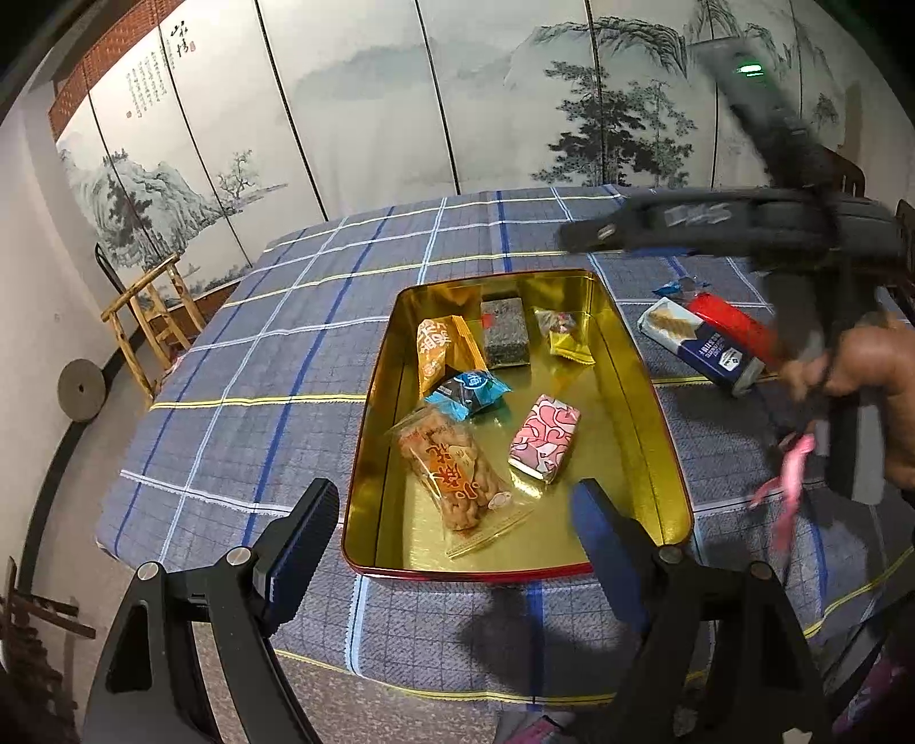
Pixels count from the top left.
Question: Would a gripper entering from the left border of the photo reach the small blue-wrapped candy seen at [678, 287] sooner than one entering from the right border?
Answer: no

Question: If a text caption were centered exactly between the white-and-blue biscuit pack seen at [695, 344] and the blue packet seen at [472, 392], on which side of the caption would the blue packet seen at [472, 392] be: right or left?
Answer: left

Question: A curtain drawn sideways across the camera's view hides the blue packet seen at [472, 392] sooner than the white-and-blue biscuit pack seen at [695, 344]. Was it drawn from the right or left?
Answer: left

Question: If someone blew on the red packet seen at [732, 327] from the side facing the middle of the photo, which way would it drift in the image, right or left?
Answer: right

